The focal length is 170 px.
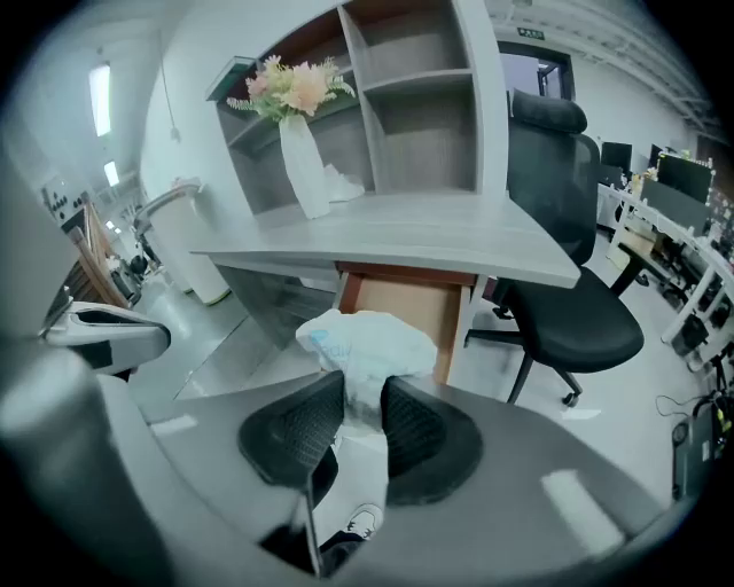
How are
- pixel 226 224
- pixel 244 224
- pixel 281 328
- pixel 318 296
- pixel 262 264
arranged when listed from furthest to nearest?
pixel 226 224 > pixel 281 328 > pixel 318 296 > pixel 244 224 > pixel 262 264

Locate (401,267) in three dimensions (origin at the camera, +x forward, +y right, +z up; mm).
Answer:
(229, 51, 28)

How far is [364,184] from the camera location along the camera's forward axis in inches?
20.99

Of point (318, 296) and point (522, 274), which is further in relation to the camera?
point (318, 296)

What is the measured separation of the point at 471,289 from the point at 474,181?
33.4 cm

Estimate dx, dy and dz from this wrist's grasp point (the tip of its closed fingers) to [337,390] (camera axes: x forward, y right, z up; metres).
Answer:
(-0.009, -0.009, -0.010)

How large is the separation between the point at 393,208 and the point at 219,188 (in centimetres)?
120.1

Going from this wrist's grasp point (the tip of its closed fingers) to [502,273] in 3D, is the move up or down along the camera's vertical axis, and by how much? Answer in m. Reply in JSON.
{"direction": "up", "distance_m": 0.066}

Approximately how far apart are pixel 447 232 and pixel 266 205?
0.849 metres

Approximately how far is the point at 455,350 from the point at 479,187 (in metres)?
0.369

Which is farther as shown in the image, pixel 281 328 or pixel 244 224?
pixel 281 328

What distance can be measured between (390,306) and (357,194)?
13.90 inches

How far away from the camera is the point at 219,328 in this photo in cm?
76.7

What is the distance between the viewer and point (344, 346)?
0.110 meters

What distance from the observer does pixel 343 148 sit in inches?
19.07

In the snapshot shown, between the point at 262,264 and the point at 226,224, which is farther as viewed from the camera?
the point at 226,224

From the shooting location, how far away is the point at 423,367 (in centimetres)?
10.0

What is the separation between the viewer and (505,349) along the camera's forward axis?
2.281 feet

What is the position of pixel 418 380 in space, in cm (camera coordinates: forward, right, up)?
(9.4, 3.2, -5.5)

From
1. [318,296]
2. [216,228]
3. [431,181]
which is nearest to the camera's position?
[431,181]

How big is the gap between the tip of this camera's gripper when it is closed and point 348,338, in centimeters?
2.1

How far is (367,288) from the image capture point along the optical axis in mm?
321

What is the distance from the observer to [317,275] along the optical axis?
0.314 meters

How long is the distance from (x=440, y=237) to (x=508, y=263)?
7.4 cm

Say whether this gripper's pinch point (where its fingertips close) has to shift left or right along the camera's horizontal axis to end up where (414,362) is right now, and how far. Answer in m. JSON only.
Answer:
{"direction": "right", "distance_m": 0.039}

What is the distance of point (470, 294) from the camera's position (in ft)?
0.676

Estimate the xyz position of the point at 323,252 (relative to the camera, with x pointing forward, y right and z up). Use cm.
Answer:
(20.1, -4.7, 4.2)
